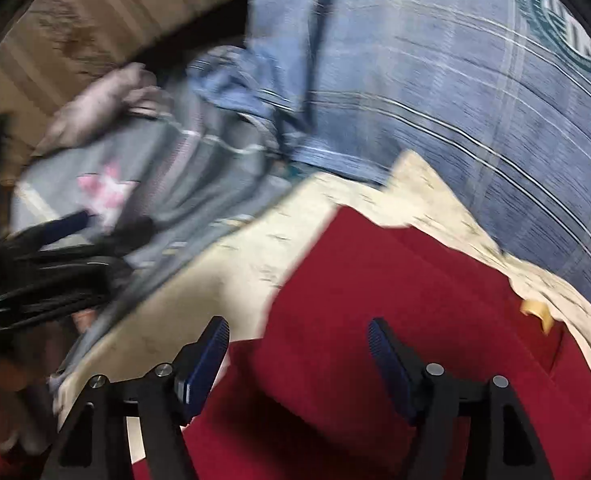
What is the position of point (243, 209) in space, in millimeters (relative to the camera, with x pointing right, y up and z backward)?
(-58, 34, -271)

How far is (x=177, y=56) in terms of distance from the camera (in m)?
0.348

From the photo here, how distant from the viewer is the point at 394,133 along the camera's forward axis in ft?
0.798

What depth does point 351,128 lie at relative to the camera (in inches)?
11.31

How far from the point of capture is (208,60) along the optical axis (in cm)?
31.2

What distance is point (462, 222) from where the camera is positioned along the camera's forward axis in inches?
8.30

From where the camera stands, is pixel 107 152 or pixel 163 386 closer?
pixel 163 386

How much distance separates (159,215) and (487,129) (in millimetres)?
372

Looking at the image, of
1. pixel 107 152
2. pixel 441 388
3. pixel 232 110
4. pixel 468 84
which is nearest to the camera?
pixel 441 388

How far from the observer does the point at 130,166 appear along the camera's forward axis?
0.255m

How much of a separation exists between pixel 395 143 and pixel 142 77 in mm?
372

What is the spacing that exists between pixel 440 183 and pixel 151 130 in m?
0.356

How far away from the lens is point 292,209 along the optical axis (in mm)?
261

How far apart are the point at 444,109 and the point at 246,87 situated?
27.7cm

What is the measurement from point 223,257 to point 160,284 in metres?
0.072

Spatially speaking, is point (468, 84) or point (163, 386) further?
point (468, 84)

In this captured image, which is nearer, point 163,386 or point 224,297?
point 163,386

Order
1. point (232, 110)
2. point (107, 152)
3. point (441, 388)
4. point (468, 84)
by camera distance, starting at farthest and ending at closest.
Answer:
point (232, 110) > point (107, 152) > point (468, 84) > point (441, 388)

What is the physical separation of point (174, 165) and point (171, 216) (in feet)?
0.227

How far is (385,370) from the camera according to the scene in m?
0.086

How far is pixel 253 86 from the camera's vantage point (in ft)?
1.039

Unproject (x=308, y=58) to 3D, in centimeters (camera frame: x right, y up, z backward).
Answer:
(1.8, 25.4, -27.9)

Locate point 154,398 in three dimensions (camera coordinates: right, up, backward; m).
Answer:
(-0.043, -0.047, -0.055)
